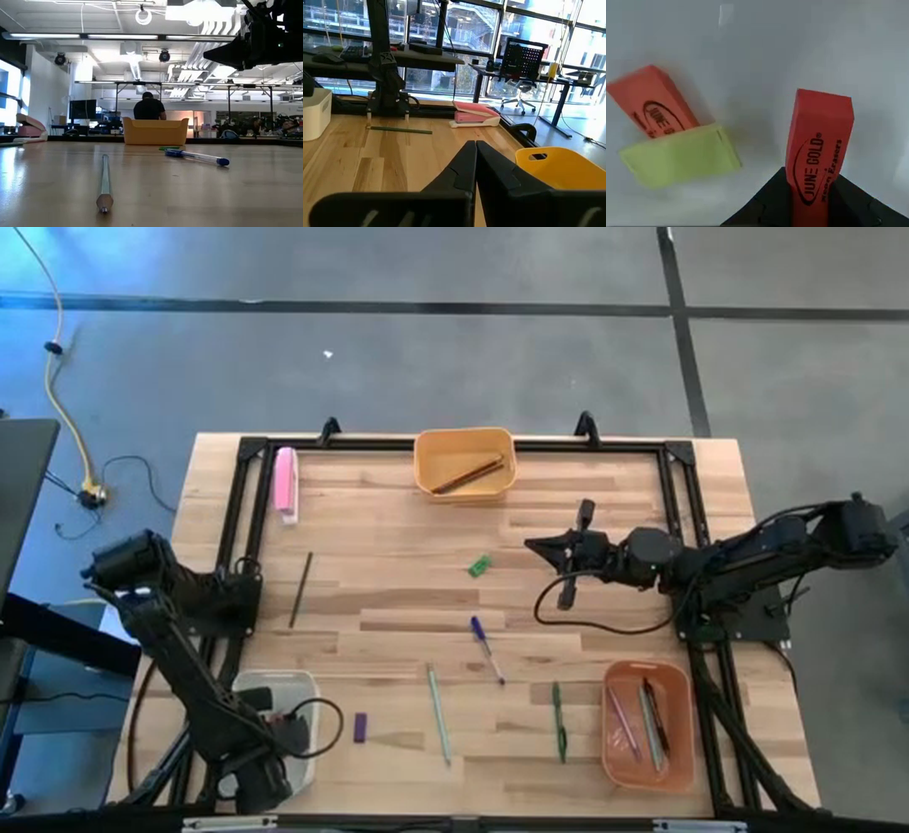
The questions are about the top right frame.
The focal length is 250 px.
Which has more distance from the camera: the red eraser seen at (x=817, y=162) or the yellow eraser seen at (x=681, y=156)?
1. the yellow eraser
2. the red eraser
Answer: 1
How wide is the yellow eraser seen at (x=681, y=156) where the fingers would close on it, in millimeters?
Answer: 22 mm
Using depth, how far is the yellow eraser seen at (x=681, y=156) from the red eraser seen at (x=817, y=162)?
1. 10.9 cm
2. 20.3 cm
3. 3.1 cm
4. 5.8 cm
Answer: 4
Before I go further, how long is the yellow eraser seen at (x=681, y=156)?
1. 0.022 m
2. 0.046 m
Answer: 2
